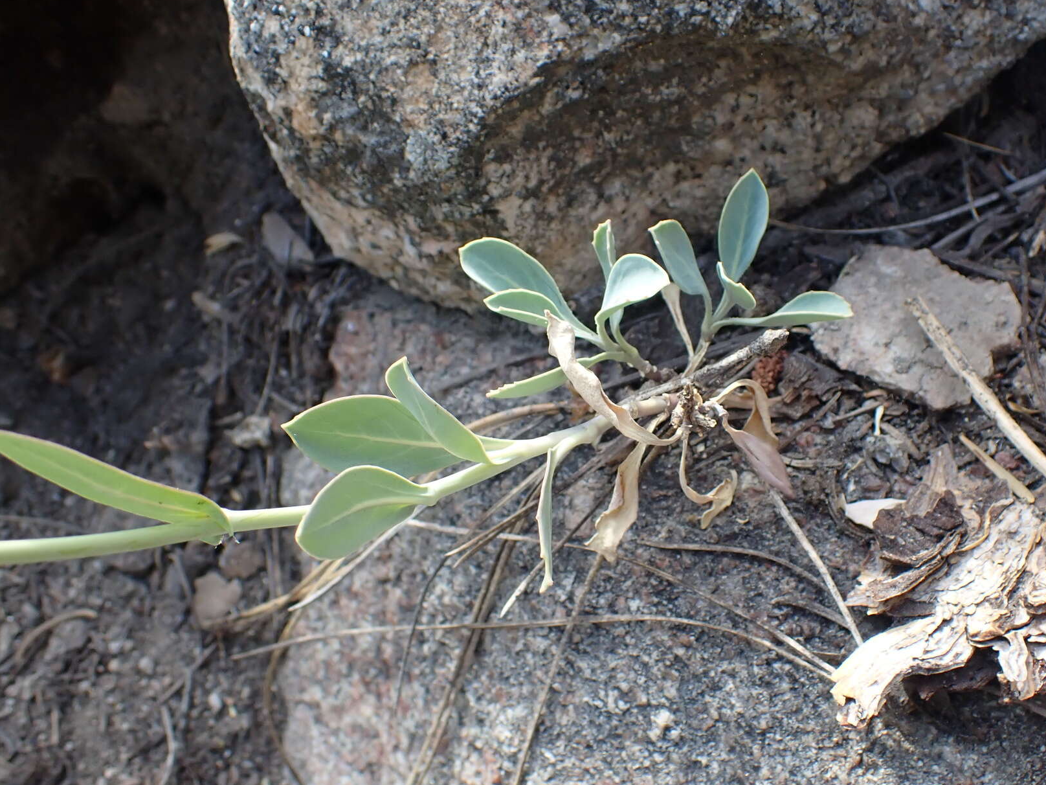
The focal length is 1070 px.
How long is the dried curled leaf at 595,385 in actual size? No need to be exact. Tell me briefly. 28 mm end to end.
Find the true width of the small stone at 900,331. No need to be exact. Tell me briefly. Roughly 30 mm.
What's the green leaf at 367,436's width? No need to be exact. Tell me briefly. roughly 12 mm
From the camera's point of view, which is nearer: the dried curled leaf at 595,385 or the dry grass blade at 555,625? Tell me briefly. It looks like the dried curled leaf is nearer.
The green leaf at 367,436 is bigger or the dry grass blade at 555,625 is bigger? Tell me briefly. The dry grass blade is physically larger.
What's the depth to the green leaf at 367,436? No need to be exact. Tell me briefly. Its depth is about 182 mm.
